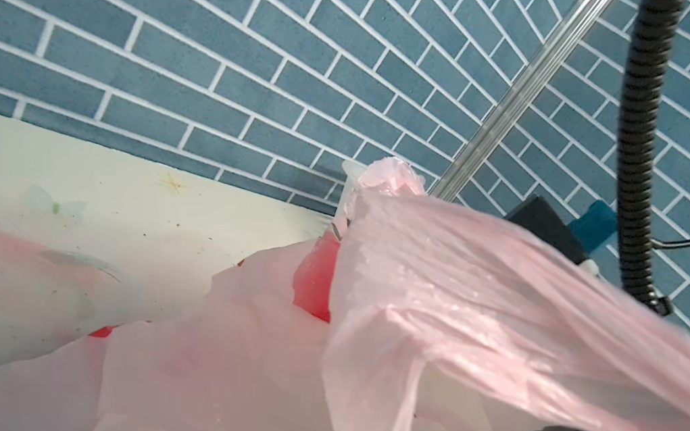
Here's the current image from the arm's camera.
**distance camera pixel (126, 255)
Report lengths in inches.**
about 16.6 inches

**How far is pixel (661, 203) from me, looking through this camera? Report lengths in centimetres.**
about 63.0 centimetres

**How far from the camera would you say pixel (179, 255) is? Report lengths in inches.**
about 18.1 inches

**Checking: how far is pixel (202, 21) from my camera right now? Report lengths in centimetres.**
about 52.5 centimetres

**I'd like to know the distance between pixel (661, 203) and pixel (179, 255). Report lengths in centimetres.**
about 65.6 centimetres

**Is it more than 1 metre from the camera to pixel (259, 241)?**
nope

